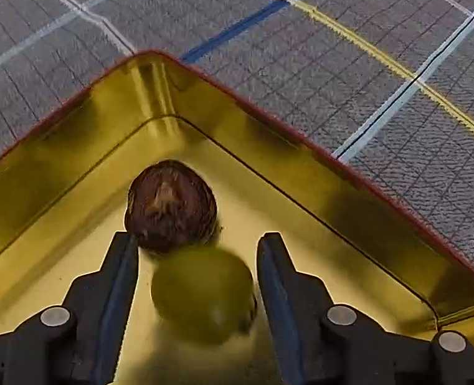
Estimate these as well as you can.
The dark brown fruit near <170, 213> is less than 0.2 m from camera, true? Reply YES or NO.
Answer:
YES
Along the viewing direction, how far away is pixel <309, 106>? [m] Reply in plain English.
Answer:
Pixel <309, 106> sits 0.195 m from the camera.
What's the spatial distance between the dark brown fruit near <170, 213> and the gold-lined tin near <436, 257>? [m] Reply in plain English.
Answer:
The gold-lined tin near <436, 257> lies at a distance from the dark brown fruit near <170, 213> of about 0.098 m.
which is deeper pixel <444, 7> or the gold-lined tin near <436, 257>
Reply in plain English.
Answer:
Checking pixel <444, 7> against the gold-lined tin near <436, 257>, the farther from the camera turns out to be pixel <444, 7>.
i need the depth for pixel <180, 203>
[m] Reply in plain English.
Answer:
Relative to the camera, pixel <180, 203> sits at a depth of 0.146 m.
